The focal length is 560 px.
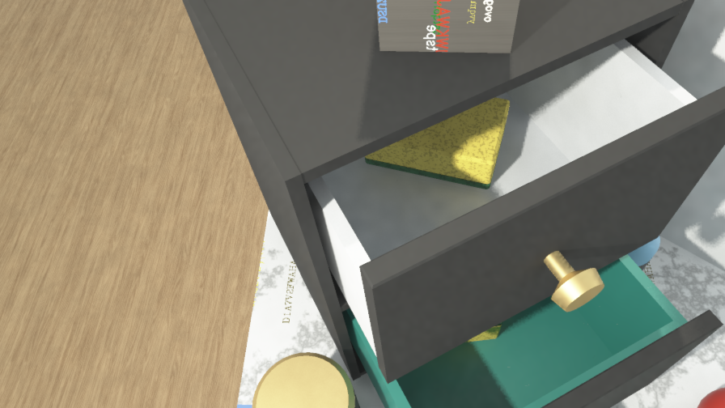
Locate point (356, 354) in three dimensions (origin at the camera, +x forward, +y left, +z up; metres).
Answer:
(0.517, 0.006, -0.139)

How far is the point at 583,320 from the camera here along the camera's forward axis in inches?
20.23

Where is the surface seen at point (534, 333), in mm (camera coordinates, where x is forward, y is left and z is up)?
(511, -156, -117)

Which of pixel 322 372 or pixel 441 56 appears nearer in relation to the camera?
pixel 441 56

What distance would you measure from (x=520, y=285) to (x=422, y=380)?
0.210 metres

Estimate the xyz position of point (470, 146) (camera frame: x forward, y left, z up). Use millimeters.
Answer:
(399, -77, 40)

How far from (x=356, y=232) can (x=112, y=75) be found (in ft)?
6.139

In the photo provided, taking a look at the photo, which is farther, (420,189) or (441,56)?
(420,189)

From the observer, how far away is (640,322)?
0.432 m

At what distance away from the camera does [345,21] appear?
1.001 ft

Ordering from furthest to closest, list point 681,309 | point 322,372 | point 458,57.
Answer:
point 681,309
point 322,372
point 458,57

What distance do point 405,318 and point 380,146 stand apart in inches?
3.31

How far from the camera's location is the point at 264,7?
12.49 inches

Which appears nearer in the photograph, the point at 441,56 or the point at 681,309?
the point at 441,56

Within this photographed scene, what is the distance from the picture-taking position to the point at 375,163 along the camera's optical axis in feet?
1.426

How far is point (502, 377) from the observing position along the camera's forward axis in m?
0.492

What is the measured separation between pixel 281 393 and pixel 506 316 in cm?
16.8

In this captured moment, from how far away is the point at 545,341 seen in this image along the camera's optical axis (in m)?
0.506

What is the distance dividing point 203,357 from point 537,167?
118.0cm

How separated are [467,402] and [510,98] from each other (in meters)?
0.261

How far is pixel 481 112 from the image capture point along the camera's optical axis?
41.5 centimetres

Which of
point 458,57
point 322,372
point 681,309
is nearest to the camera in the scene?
point 458,57

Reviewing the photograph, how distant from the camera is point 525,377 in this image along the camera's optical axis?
0.490 meters
